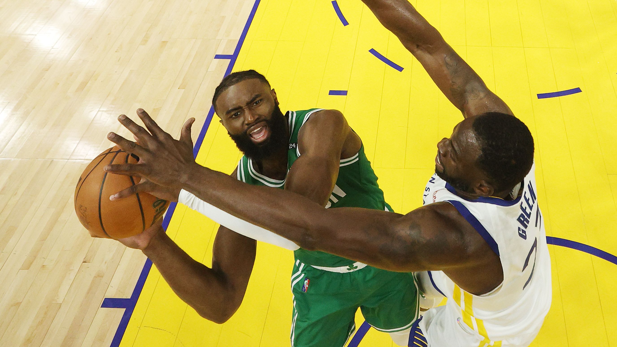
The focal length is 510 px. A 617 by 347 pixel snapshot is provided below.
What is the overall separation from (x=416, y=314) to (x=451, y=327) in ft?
1.24

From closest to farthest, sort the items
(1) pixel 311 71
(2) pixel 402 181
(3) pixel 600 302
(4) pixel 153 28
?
(3) pixel 600 302 < (2) pixel 402 181 < (1) pixel 311 71 < (4) pixel 153 28

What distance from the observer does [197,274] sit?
2.63 metres

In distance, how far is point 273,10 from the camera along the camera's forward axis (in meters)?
6.73

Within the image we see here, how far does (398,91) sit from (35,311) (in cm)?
392

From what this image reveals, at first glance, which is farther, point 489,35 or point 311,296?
point 489,35

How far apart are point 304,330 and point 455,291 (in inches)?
36.1

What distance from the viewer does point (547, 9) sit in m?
6.31

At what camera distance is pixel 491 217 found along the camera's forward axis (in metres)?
2.11

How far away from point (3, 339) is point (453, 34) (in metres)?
5.37

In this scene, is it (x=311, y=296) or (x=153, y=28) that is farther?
(x=153, y=28)

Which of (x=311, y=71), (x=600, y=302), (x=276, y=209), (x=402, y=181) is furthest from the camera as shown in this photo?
(x=311, y=71)

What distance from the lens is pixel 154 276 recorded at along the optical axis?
418cm

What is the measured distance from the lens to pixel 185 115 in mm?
5508

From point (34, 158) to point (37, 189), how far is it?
0.48 meters

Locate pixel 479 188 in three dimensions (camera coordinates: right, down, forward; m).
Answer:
(0.72, 0.06, 2.14)

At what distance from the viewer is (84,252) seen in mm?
4426

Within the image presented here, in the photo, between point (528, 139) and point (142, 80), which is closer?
point (528, 139)

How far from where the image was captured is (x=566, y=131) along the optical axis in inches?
192

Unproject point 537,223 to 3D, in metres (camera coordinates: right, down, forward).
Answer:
(1.08, 0.24, 2.42)

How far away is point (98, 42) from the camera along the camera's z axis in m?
6.68

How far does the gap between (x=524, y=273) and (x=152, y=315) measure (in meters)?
2.75

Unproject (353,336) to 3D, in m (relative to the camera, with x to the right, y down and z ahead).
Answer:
(0.33, 1.17, 3.69)
